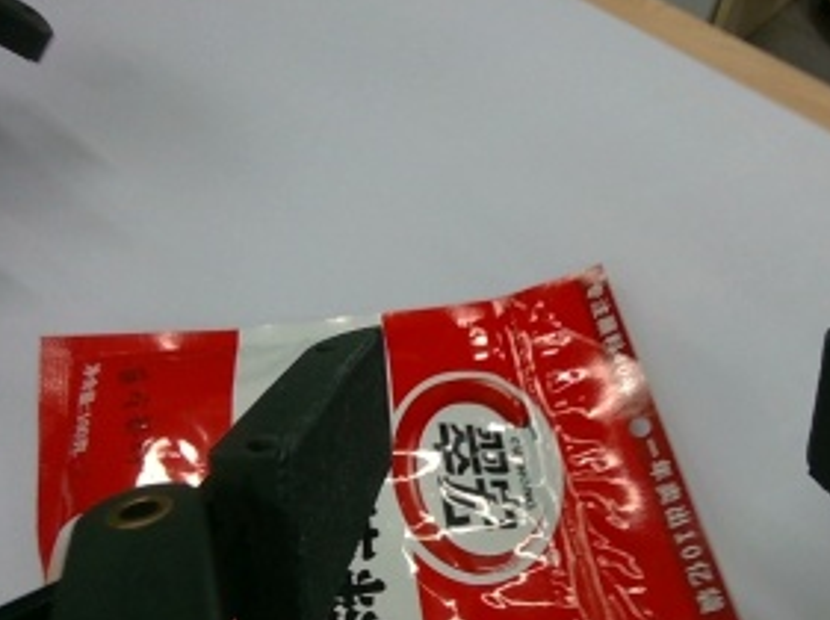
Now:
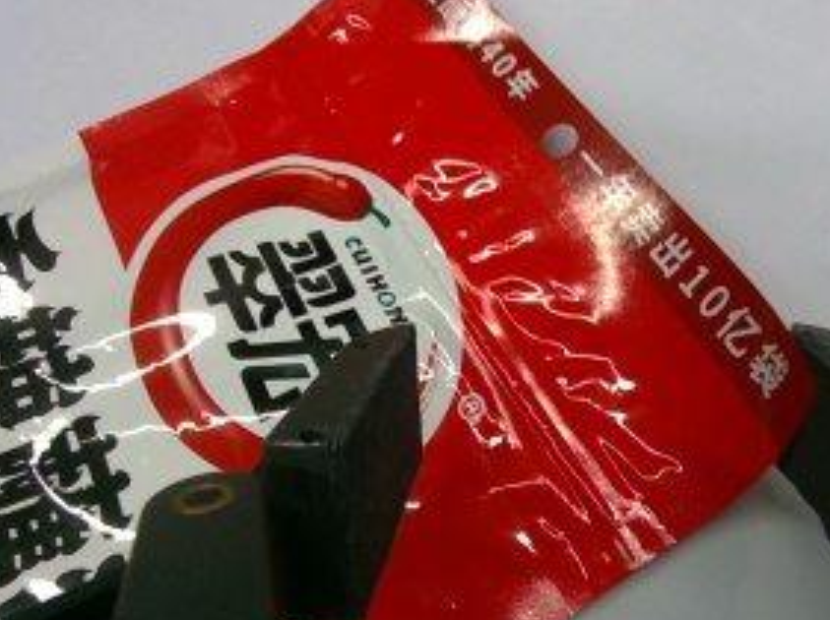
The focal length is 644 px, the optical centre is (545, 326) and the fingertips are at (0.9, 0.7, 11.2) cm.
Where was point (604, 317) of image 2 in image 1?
[632, 532]
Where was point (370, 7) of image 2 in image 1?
[559, 304]
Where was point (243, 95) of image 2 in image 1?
[476, 326]
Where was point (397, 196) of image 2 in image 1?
[545, 422]
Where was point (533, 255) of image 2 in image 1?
[606, 482]
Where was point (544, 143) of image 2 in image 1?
[631, 425]
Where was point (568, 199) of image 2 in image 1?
[633, 460]
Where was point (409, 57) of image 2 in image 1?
[572, 342]
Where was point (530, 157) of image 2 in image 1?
[620, 429]
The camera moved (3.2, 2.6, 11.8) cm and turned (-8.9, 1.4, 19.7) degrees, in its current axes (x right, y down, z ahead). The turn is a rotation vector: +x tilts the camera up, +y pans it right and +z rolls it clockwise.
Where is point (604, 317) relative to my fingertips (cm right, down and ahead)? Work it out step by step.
Match in image 1: (632, 532)
Lens distortion: small
Without the rotation = (632, 532) rotated by (8.9, -1.4, -19.7) degrees = (659, 391)
Shift in y = 391 - 317 = 74 px
Pixels from centre = 391 - 326 = 65 px
Depth = (focal length * move down - pixels from centre * move ahead) / shift = (644 * 2.6 - 65 * 11.8) / 74 = (1674.4 - 767) / 74 = 907.4 / 74 = 12.3 cm
Right of the camera = (x - centre x) * depth / focal length = (604 - 545) * 12.3 / 644 = 1.1 cm
Down from the camera = (y - centre y) * depth / focal length = (317 - 326) * 12.3 / 644 = -0.2 cm
From the fingertips = (right, down, depth) - fingertips = (1.1, -0.2, 12.3) - (0.9, 0.7, 11.2) = (0.2, -0.9, 1.1) cm
Between the fingers? maybe
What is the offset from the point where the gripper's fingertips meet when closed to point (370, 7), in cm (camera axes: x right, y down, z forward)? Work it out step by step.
Match in image 1: (559, 304)
Lens distortion: small
Without the rotation = (559, 304) rotated by (8.9, -1.4, -19.7) degrees = (518, 204)
Shift in y = 204 - 7 = 197 px
Pixels from centre = 204 - 326 = -122 px
Depth = (focal length * move down - pixels from centre * move ahead) / shift = (644 * 2.6 - (-122) * 11.8) / 197 = (1674.4 - (-1439.6)) / 197 = 3114 / 197 = 15.8 cm
Right of the camera = (x - centre x) * depth / focal length = (370 - 545) * 15.8 / 644 = -4.3 cm
Down from the camera = (y - centre y) * depth / focal length = (7 - 326) * 15.8 / 644 = -7.8 cm
From the fingertips = (right, down, depth) - fingertips = (-4.3, -7.8, 15.8) - (0.9, 0.7, 11.2) = (-5.2, -8.5, 4.6) cm
Between the fingers? no
